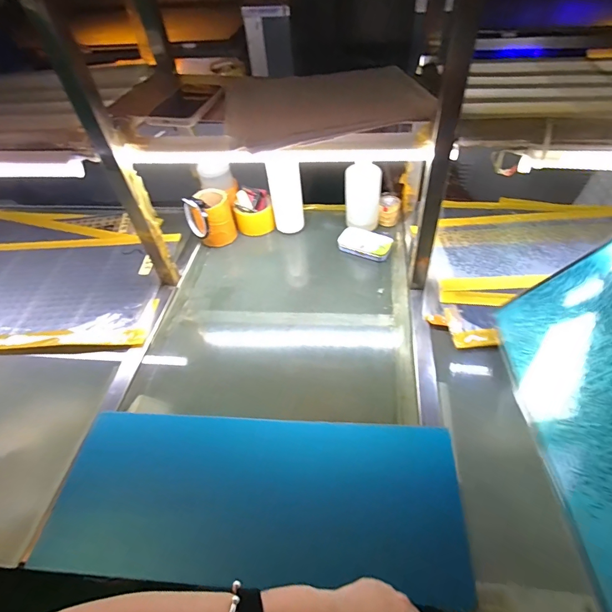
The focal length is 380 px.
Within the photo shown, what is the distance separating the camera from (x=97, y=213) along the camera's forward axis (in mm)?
994

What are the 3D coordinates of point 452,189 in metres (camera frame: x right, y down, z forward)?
(0.591, -0.469, 1.506)

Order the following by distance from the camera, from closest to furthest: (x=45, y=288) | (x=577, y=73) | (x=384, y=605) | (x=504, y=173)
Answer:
(x=384, y=605) → (x=504, y=173) → (x=577, y=73) → (x=45, y=288)

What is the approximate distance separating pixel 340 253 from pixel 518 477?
588mm

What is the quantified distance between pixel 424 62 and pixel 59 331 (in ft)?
2.704

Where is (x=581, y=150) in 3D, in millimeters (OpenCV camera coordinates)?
(365, -207, 491)

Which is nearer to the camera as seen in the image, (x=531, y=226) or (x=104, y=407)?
(x=104, y=407)

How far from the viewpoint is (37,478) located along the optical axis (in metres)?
0.549

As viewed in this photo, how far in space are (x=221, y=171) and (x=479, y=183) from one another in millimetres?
1059

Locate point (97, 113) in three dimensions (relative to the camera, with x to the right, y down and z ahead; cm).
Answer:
(-30.0, -27.8, 55.7)

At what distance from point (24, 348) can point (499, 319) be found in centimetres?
82.3

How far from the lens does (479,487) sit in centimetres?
80.7

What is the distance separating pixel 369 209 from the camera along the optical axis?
2.717 ft

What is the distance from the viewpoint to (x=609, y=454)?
403 millimetres

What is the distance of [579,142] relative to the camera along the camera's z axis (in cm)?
49.0

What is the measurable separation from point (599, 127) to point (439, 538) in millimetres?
567

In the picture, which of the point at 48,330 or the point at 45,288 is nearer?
the point at 48,330

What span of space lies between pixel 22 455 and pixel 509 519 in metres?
0.874

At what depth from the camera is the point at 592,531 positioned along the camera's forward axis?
386 millimetres

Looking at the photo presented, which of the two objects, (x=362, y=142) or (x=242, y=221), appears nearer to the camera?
(x=362, y=142)

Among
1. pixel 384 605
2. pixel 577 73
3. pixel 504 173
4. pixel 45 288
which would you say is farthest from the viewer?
pixel 45 288

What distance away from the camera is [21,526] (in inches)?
19.87

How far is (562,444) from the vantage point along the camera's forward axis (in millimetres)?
447
